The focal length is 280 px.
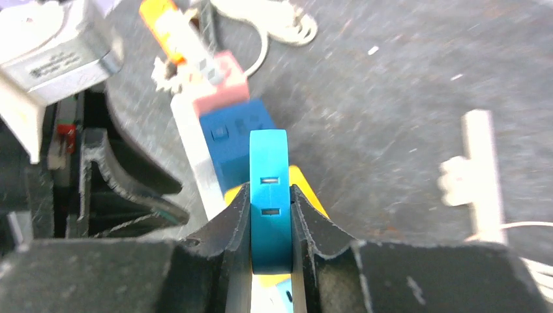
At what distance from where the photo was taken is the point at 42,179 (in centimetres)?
14.4

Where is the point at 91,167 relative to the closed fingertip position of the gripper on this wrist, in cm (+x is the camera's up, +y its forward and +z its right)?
(1.1, 1.1, -10.3)

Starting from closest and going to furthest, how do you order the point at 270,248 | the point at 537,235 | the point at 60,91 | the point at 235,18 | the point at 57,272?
the point at 57,272
the point at 270,248
the point at 60,91
the point at 537,235
the point at 235,18

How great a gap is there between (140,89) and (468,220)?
47.3 centimetres

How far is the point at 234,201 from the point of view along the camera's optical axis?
11.6 centimetres

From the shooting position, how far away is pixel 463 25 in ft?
1.053

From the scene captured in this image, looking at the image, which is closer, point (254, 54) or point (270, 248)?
point (270, 248)

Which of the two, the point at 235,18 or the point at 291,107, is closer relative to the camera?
the point at 291,107

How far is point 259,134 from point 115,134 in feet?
0.432

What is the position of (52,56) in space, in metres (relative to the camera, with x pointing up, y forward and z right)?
(0.043, 0.118, -0.094)

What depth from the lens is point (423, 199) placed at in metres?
0.282

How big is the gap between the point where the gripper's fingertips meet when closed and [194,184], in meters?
0.243

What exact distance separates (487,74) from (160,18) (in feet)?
1.471

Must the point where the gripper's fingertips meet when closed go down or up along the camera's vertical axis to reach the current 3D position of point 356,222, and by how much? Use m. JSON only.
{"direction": "down", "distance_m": 0.051}

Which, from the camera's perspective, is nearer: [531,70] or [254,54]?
[531,70]

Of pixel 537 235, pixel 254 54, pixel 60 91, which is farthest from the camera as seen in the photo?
pixel 254 54

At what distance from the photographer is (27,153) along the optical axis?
5.81 inches

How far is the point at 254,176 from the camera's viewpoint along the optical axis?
0.116 meters

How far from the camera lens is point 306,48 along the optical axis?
37.7 centimetres

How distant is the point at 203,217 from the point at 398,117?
0.259 meters

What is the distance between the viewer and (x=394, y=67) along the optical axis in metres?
0.332

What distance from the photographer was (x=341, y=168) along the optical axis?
316 millimetres

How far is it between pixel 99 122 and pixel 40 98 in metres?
0.060

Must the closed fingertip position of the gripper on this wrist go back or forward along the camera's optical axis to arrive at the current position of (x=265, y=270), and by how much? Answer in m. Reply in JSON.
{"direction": "back", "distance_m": 0.039}

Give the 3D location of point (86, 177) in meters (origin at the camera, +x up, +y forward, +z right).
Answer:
(-0.011, 0.152, -0.102)

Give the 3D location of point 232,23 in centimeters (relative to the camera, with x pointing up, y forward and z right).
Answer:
(20.5, 43.1, -6.5)

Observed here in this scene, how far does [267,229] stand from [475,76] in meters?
0.312
